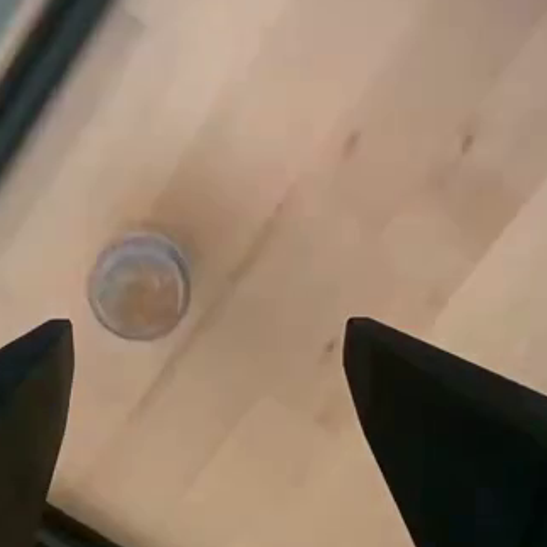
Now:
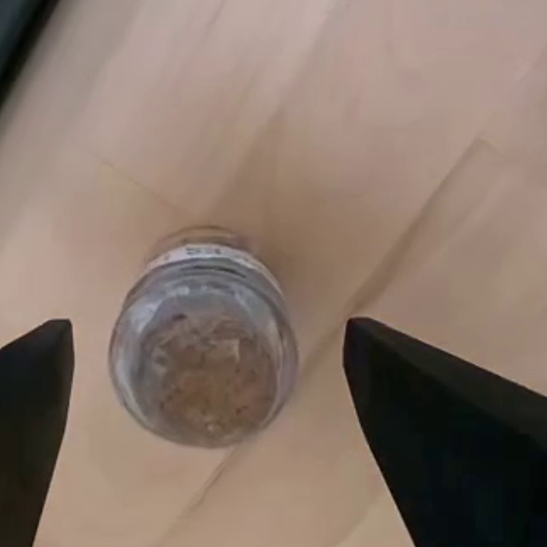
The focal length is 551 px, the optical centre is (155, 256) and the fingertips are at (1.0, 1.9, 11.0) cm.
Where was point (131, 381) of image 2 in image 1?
[100, 300]
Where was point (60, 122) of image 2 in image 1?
[57, 157]
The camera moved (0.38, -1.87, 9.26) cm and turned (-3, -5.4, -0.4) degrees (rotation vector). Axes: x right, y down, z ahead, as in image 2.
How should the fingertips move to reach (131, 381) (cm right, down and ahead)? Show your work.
Match in image 1: (100, 300)
Lens distortion: small
With the camera's turn undone = (100, 300) rotated by (3, 5.4, 0.4) degrees = (152, 271)
Parallax in y = 271 - 381 = -110 px
Pixels from centre = 271 - 256 = 15 px
Depth = (focal length * move down - pixels from centre * move ahead) / parallax = (551 * (-1.87) - 15 * 9.26) / (-110) = (-1030.37 - 138.9) / (-110) = -1169.27 / (-110) = 10.6 cm
Right of the camera = (x - centre x) * depth / focal length = (131 - 155) * 10.6 / 551 = -0.5 cm
Down from the camera = (y - centre y) * depth / focal length = (381 - 256) * 10.6 / 551 = 2.4 cm
Offset = (right, down, depth) - fingertips = (-0.5, 2.4, 10.6) - (1.0, 1.9, 11.0) = (-1.5, 0.5, -0.4) cm
Would the fingertips close on that exact spot? yes
